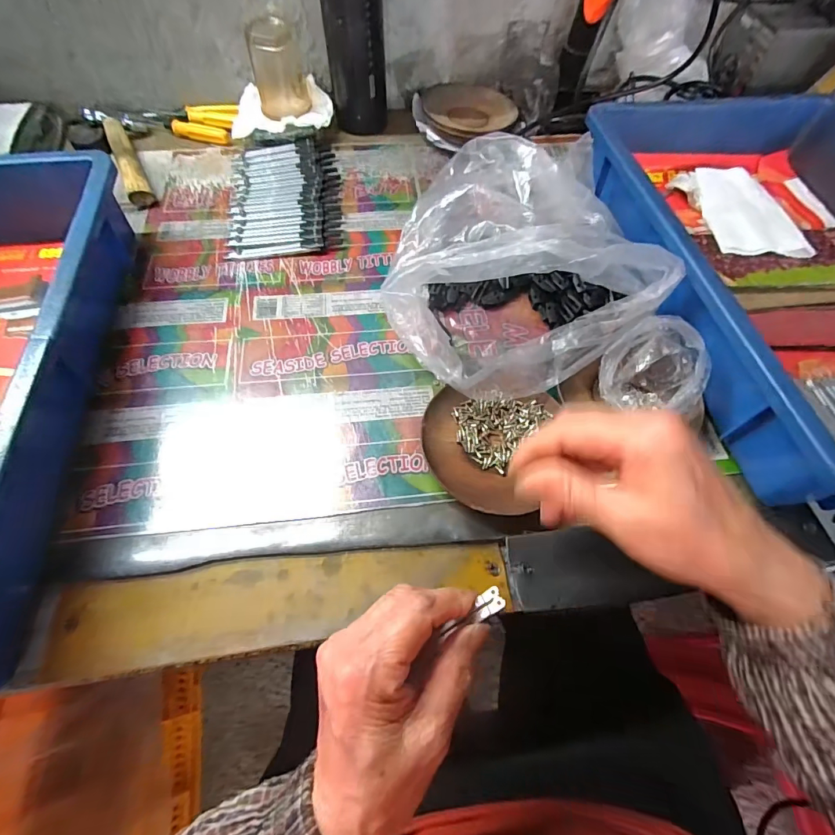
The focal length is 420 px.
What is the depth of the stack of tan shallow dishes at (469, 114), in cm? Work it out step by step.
Edge pixels: (422, 112), (519, 112)
Actual span ≈ 12.4 cm
Apparent span = 519 − 422 = 97 px
Distance from the camera = focal length × actual span / apparent span = 420 × 12.4 / 97 = 53.7 cm
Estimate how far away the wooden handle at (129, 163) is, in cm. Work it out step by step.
Edge pixels: (106, 117), (147, 209)
Actual span ≈ 11.3 cm
Apparent span = √((147 − 106)² + (209 − 117)²) = 101 px
Distance from the camera = focal length × actual span / apparent span = 420 × 11.3 / 101 = 47.0 cm
